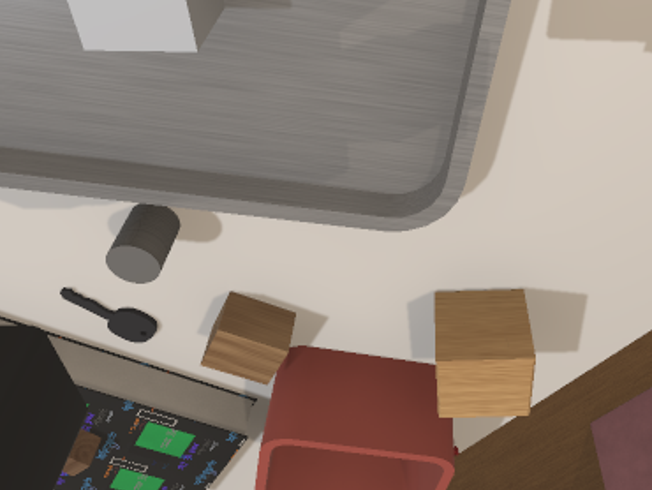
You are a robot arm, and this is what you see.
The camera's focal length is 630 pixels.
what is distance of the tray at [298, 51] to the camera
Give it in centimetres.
23.4
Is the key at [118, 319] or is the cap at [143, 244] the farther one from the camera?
key
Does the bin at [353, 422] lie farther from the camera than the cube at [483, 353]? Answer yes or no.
Yes.
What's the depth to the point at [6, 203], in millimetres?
307
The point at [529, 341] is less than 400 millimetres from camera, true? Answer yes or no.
Yes.
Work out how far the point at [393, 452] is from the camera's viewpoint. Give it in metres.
0.316
